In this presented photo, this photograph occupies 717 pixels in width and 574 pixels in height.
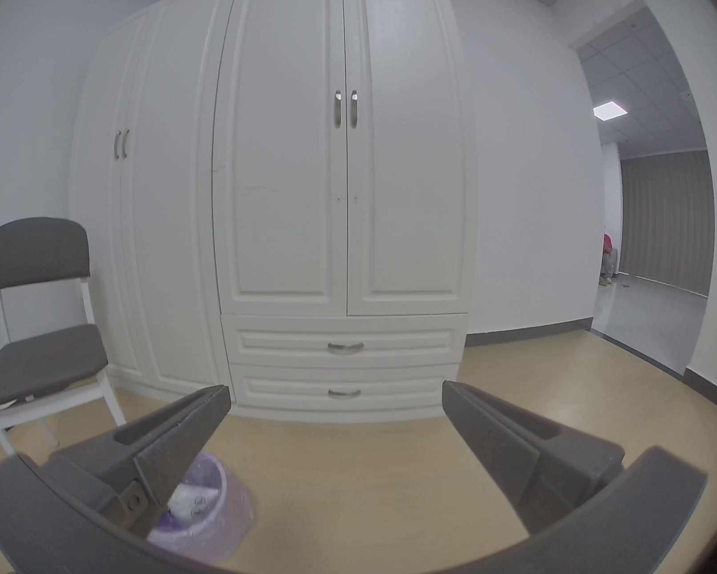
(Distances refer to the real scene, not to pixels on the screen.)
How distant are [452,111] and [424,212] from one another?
0.334 m

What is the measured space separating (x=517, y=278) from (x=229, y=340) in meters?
1.598

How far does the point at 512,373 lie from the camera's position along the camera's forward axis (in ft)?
3.614

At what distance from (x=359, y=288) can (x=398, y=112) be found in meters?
0.527

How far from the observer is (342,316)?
68.8 cm

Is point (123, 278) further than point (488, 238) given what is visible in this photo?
No

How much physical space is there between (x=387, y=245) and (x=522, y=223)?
113.0 centimetres

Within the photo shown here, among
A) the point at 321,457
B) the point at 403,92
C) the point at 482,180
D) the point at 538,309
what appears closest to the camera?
the point at 403,92

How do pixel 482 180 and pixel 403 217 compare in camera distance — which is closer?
pixel 403 217

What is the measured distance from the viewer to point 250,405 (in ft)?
2.459

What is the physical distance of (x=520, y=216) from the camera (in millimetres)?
1228

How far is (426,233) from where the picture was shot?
0.652 m

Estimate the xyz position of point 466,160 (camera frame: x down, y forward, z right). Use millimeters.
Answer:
(-369, 609, 334)

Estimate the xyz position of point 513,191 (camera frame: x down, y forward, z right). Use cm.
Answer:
(-54.8, 118.4, 93.8)

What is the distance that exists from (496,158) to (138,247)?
5.773ft

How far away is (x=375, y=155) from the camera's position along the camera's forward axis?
58.4 cm

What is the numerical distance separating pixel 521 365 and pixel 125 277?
193.9 centimetres

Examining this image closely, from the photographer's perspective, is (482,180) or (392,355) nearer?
(392,355)

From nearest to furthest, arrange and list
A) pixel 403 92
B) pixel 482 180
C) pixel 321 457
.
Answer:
pixel 403 92 → pixel 321 457 → pixel 482 180

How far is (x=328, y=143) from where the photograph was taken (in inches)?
22.20

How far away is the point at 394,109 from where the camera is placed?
0.553 m

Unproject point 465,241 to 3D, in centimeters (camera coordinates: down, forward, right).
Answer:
(-13.5, 66.8, 32.7)

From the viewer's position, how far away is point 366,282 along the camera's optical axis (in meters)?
0.672
